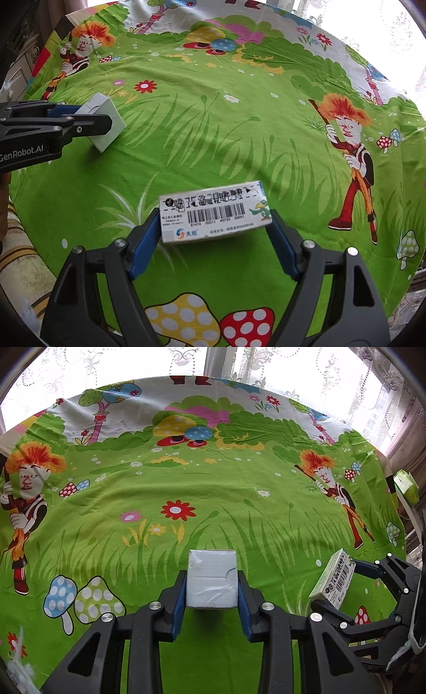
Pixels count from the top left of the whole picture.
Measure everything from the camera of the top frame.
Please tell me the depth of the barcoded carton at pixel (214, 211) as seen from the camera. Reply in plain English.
Depth: 10.2cm.

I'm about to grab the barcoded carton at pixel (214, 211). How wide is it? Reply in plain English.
Around 3.3cm, I'd say.

